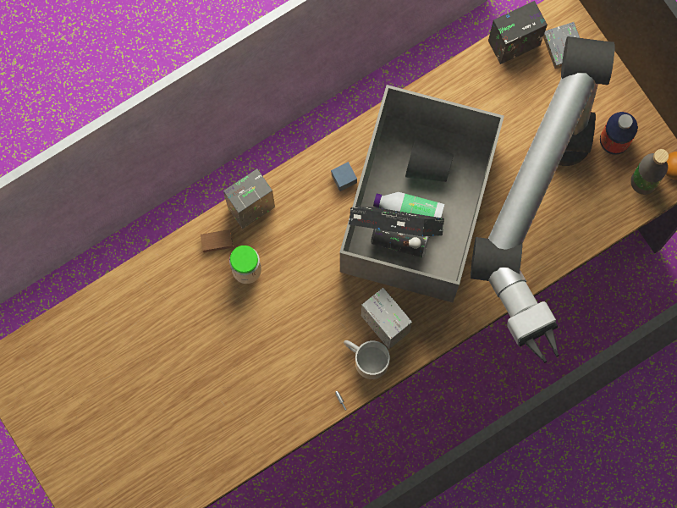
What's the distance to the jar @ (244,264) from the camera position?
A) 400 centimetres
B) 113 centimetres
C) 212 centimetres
A
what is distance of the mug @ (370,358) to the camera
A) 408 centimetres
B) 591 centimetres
A
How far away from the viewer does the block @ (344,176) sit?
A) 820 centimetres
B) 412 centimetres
B
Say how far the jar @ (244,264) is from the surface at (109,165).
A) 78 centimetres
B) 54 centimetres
B
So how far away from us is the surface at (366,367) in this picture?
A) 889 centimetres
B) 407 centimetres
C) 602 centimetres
B
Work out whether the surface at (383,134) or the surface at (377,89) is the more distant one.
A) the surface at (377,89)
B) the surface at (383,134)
A
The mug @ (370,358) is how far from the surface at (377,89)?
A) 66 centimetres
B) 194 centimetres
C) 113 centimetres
C
